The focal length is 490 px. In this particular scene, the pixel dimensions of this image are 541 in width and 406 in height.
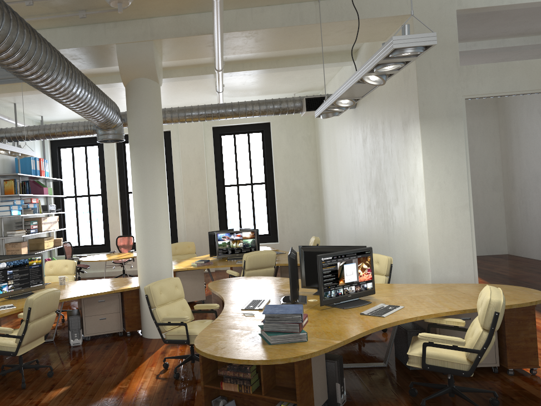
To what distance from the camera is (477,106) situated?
46.4 feet

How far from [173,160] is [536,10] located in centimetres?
847

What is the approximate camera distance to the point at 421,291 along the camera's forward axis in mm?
5852

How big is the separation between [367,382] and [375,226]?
4.24 metres

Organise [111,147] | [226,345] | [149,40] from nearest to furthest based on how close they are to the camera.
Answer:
[226,345]
[149,40]
[111,147]

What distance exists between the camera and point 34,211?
1117 centimetres

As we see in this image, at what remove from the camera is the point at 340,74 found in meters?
10.7

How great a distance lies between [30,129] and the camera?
9.68m

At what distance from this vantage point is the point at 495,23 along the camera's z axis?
8.74 meters

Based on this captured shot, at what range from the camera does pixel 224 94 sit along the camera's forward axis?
11831 mm

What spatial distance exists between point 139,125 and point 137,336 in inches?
120

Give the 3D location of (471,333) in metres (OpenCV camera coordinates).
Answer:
(1.62, 1.08, 4.45)

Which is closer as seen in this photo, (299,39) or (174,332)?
(174,332)

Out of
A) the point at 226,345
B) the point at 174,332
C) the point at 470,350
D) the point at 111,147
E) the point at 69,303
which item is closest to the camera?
the point at 226,345

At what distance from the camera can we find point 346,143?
10589 millimetres

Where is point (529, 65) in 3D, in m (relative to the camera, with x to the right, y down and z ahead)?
(3.22, -1.75, 7.00)

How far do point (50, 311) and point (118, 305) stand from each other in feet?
5.69

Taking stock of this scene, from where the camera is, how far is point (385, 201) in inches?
333

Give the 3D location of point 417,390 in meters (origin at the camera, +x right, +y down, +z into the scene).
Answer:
(1.34, 1.75, 4.93)

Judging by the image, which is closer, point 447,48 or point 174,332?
point 174,332

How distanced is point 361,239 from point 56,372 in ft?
20.8

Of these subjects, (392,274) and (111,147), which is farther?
(111,147)

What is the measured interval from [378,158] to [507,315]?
384 cm
